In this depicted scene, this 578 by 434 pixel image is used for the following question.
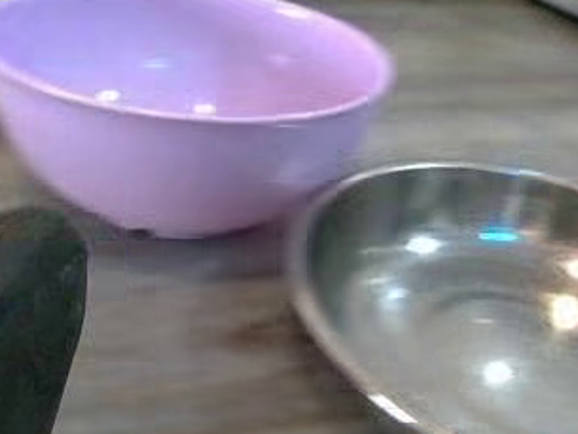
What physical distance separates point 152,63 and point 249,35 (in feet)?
0.135

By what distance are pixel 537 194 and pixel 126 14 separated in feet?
0.570

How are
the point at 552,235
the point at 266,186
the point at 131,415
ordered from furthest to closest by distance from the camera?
the point at 552,235, the point at 266,186, the point at 131,415

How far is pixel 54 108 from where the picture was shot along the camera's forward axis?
0.217 meters

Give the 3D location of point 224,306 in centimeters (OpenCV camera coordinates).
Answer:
(-2.0, 2.7, 23.8)

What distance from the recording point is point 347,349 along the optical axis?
0.197 metres

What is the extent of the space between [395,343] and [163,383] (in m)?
0.068

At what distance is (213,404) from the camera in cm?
20.3

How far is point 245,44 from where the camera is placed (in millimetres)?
316

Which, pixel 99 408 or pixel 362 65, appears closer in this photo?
pixel 99 408

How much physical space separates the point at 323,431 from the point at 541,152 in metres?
0.235

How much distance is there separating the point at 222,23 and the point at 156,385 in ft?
0.553

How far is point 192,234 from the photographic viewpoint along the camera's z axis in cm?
24.8

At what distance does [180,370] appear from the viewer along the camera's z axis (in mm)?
213

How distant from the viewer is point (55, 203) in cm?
27.1

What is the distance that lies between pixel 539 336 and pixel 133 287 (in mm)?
129

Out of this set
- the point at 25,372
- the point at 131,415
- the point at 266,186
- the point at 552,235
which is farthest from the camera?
the point at 552,235

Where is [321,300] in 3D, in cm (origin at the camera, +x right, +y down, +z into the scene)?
(0.9, 2.4, 22.4)

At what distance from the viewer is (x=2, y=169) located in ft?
0.943

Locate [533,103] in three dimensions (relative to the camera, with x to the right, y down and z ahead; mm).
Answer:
(144, -67, 454)

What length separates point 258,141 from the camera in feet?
0.705

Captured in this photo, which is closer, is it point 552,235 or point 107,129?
point 107,129
